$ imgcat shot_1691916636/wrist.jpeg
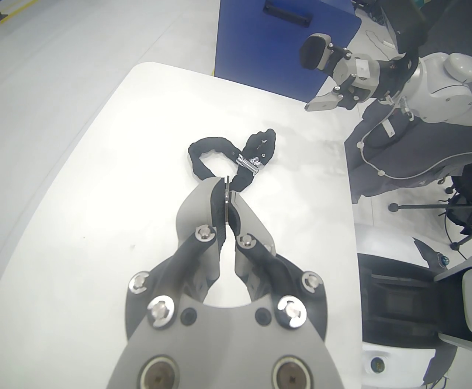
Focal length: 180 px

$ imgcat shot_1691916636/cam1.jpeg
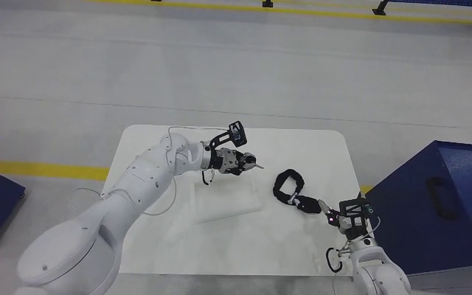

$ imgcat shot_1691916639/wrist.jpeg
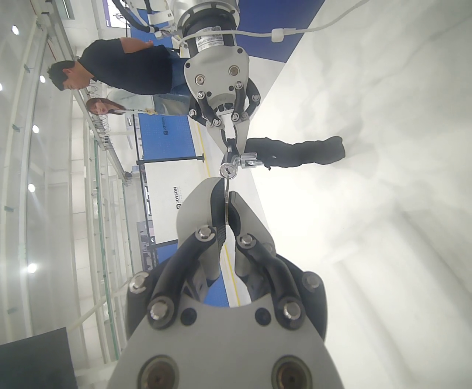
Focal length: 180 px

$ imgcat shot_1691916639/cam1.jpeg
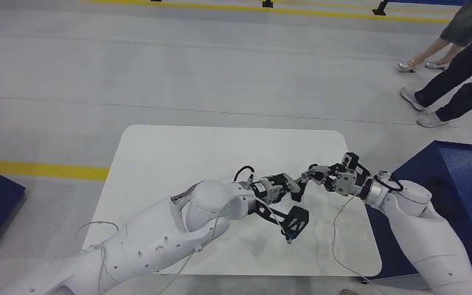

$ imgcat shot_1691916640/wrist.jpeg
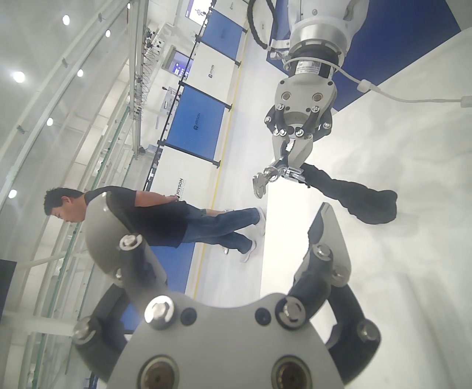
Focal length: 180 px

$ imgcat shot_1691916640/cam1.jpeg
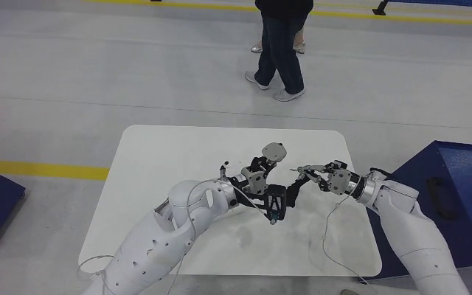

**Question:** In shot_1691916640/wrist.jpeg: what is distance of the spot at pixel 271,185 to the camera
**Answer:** ~647 mm.

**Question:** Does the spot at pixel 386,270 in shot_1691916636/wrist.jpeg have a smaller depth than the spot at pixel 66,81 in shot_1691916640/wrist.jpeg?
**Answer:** Yes.

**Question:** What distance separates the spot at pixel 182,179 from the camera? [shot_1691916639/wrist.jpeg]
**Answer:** ~3219 mm.

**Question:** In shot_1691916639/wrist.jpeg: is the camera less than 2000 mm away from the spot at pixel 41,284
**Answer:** No.

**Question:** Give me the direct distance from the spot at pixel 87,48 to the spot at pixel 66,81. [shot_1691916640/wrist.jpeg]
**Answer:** ~1024 mm.

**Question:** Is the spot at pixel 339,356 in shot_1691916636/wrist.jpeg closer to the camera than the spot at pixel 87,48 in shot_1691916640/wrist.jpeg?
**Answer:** Yes.

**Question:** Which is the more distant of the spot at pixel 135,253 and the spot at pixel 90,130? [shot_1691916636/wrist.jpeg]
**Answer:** The spot at pixel 90,130.

